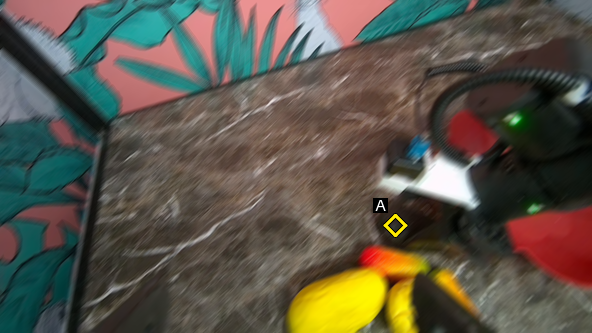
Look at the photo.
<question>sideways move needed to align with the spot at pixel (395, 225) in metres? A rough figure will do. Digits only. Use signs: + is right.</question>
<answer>0.15</answer>
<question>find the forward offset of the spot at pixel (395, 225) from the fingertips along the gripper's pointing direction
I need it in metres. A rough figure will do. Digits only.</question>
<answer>0.20</answer>
